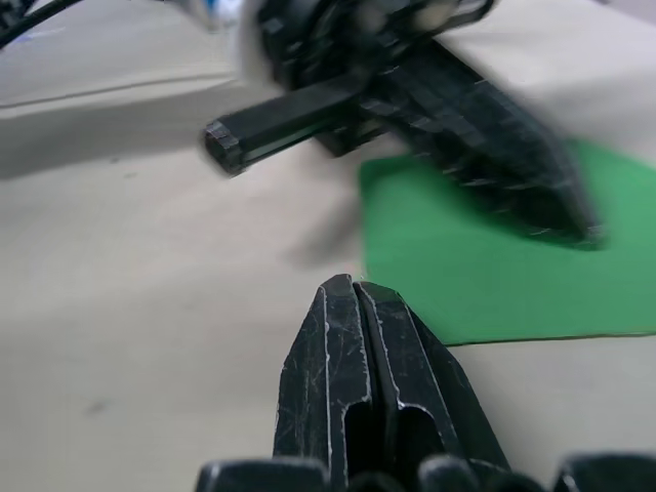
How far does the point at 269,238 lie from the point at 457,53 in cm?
7.7

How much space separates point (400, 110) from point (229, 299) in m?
0.07

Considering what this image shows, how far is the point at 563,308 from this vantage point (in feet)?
0.31

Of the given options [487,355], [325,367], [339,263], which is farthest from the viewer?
[339,263]

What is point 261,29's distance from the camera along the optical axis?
122mm

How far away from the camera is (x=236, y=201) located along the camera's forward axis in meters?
0.14

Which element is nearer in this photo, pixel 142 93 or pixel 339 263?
pixel 339 263

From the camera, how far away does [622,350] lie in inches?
3.38

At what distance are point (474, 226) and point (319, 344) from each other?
6.8 cm

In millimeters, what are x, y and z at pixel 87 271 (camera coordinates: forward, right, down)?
(124, -75, 9)

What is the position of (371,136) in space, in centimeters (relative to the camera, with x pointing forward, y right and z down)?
(13.4, 1.4, -3.5)

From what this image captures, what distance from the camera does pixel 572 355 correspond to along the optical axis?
3.41 inches

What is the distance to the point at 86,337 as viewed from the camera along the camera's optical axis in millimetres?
106

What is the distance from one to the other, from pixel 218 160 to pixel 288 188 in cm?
4.4

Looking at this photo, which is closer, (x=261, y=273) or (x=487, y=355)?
(x=487, y=355)

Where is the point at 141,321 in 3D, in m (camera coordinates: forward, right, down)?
(0.108, -0.051, 0.021)

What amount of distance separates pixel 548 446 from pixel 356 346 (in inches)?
1.66

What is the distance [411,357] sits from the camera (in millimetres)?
67

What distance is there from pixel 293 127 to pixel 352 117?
0.02 metres

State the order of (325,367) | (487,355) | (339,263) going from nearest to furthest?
(325,367), (487,355), (339,263)

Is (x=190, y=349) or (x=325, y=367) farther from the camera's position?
(x=190, y=349)

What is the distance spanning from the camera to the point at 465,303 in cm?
10.0

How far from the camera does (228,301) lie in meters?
0.11
